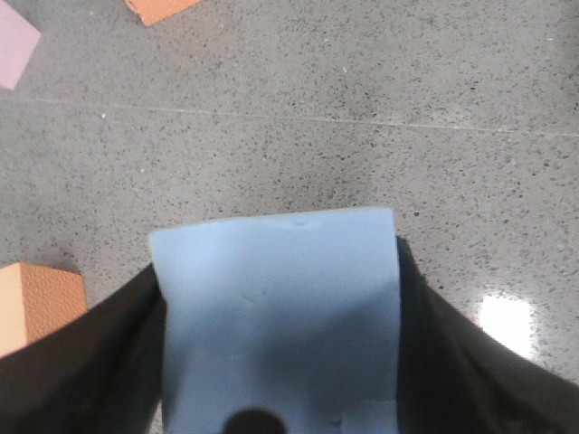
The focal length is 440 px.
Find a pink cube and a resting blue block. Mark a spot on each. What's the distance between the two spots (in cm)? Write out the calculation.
Pink cube: at (19, 36), depth ≈ 39.6 cm
Resting blue block: at (284, 302), depth ≈ 10.1 cm
Offset across the image ≈ 29.1 cm
Depth offset = 39.6 - 10.1 = 29.5 cm
Straight-line distance = √(offset across the image² + depth offset²) = √(29.1² + 29.5²) = 41.4 cm
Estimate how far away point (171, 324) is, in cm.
10.1
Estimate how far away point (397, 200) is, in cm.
29.2
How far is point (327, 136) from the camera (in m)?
0.317
